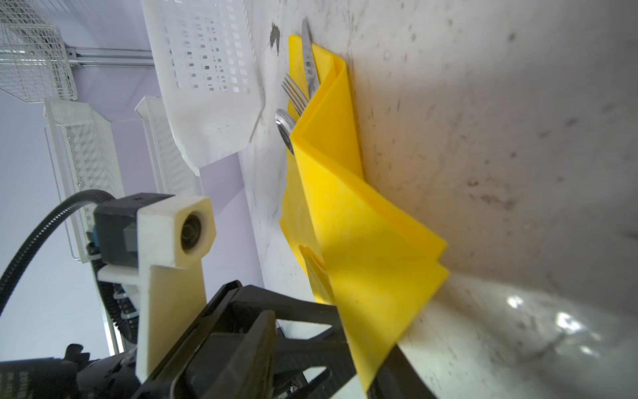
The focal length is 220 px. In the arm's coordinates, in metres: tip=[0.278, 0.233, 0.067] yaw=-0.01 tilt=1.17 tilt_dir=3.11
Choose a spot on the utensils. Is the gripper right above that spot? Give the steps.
Utensils: pixel (296, 94)
Going straight down, the gripper lands at: (404, 281)
Offset right in the image ≈ -0.116 m
Offset up in the image ≈ 0.077 m
Image right, in the arm's axes = (cos(yaw), sin(yaw)) = (cos(-0.01), sin(-0.01)) = (1.000, -0.010)
Image up, in the arm's axes = (-sin(yaw), cos(yaw)) = (0.010, 1.000)
Move = offset right * image right + offset up * image up = -0.116 * (1.000, -0.010) + 0.077 * (0.010, 1.000) = (-0.115, 0.078) m
Target = tip + move = (0.278, 0.233) + (-0.115, 0.078) = (0.163, 0.311) m
Distance to move = sqrt((-0.115)^2 + 0.078^2) = 0.139 m
Lined up (within 0.02 m)? 0.139 >= 0.02, so no
